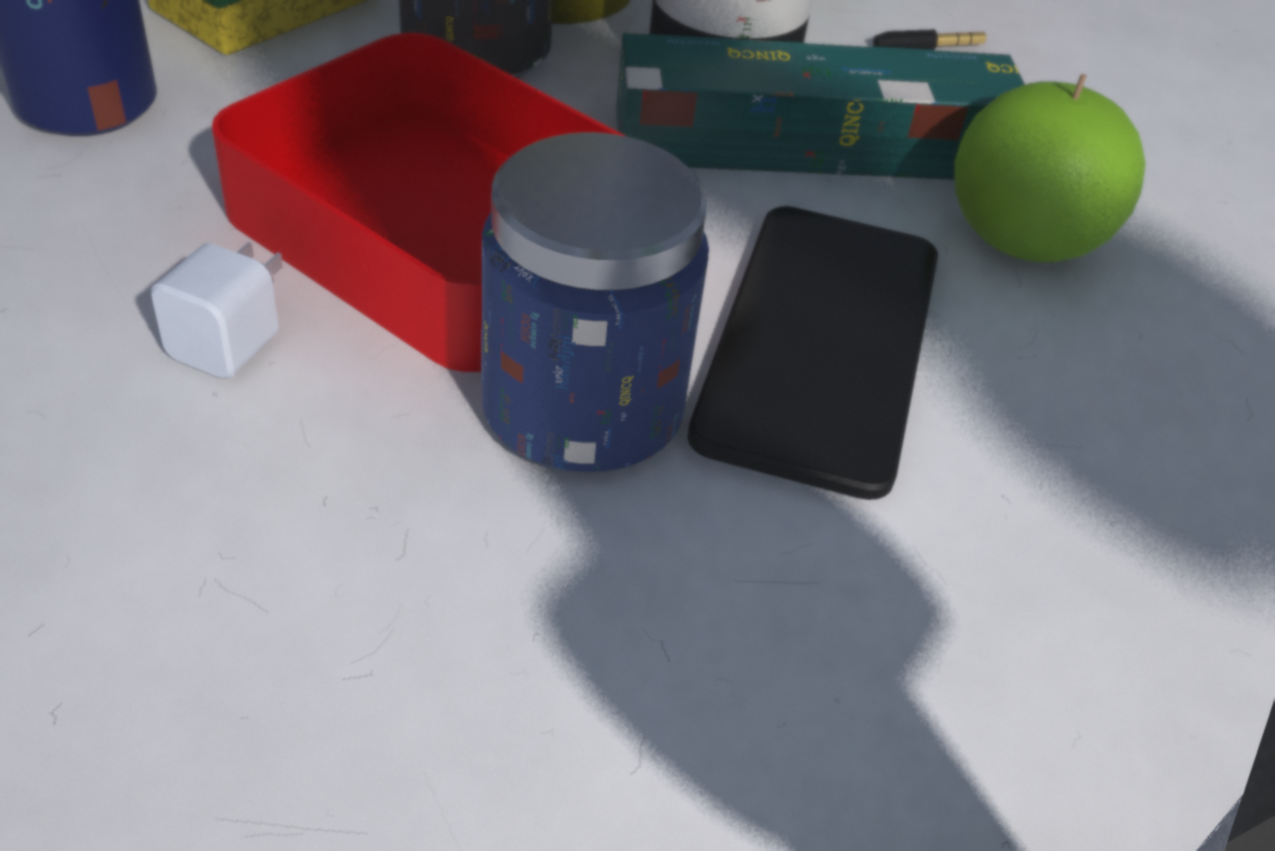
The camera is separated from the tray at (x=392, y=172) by 0.554 metres.
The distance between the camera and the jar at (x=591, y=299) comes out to 0.386 metres.
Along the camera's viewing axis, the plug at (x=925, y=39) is 0.672 metres out.
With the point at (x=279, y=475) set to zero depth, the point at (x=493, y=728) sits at -0.061 metres.
